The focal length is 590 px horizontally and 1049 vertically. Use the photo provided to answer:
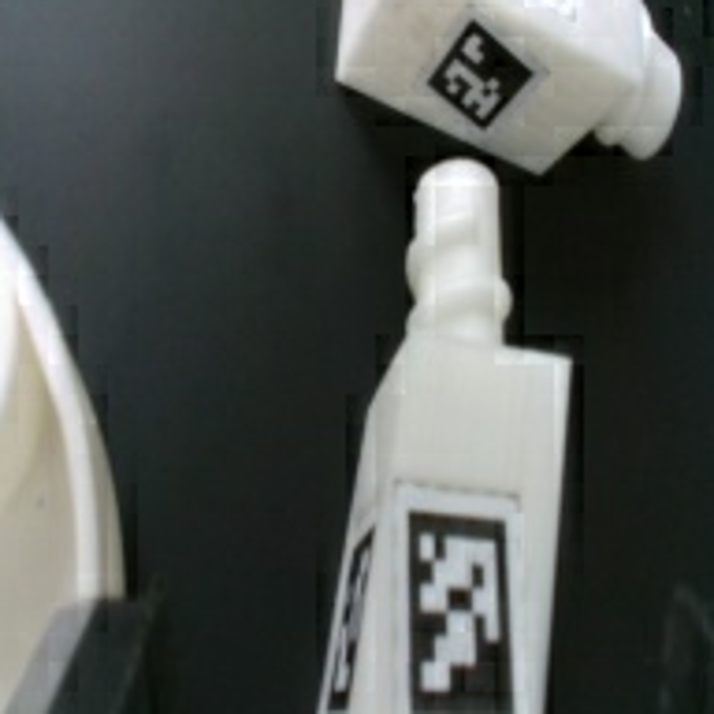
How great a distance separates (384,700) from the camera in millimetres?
102

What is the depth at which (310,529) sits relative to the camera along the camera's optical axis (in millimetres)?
140

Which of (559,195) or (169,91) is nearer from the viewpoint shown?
(169,91)

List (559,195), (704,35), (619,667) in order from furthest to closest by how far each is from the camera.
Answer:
1. (704,35)
2. (559,195)
3. (619,667)

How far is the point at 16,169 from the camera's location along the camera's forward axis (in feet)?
0.451

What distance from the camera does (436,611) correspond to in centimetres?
10.7

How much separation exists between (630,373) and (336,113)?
95 mm

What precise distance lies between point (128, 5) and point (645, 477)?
157mm

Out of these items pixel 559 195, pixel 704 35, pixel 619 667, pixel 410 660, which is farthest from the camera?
pixel 704 35

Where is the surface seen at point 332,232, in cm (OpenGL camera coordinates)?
(-0.6, 1.8, -15.4)

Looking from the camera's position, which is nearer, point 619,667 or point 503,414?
point 503,414

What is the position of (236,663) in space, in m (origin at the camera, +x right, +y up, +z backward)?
(-0.026, -0.038, -0.131)

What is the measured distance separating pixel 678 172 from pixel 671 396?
4.5 cm

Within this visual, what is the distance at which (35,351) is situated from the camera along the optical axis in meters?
0.103

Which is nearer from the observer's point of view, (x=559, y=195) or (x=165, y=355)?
(x=165, y=355)

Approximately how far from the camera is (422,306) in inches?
5.20

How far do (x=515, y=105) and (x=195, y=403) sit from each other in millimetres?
94

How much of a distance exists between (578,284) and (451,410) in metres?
0.075

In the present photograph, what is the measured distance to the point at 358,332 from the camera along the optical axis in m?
0.151

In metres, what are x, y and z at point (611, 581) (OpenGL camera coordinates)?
(0.068, -0.034, -0.156)

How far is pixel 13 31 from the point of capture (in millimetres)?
143

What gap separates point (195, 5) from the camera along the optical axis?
156 millimetres

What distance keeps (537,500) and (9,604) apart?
101 millimetres
